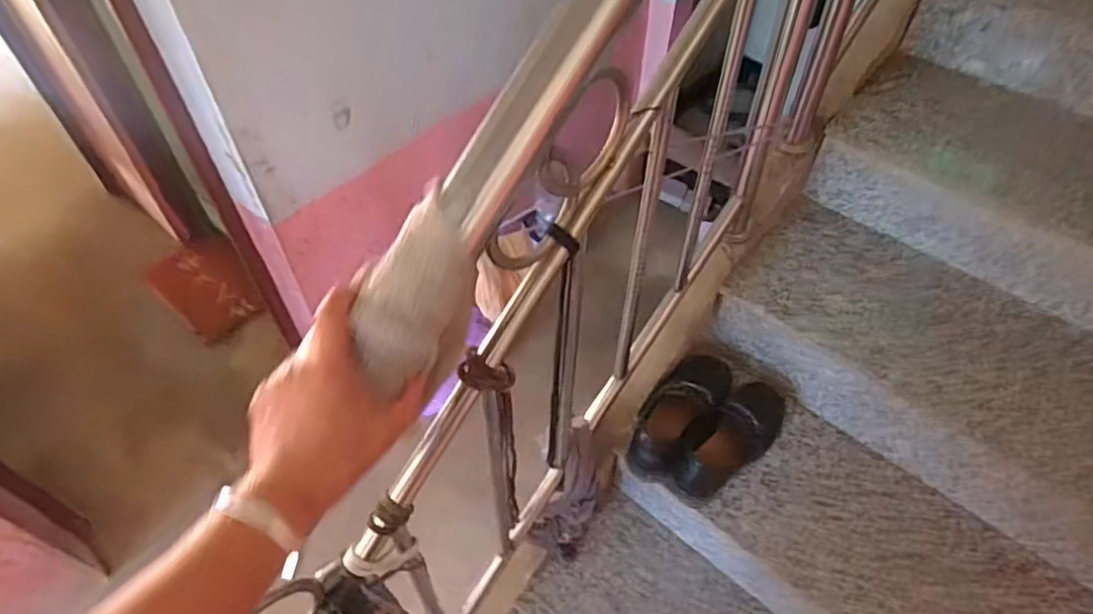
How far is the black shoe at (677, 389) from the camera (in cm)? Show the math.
Edge pixels: (719, 358), (632, 469)
True size across the view ≈ 21.7 cm
Size in pixels = √((719 − 632)² + (469 − 358)²) = 141 px
Focal length ≈ 630 px
Distance from the camera = focal length × true size ÷ size in pixels = 630 × 21.7 ÷ 141 = 97.0 cm
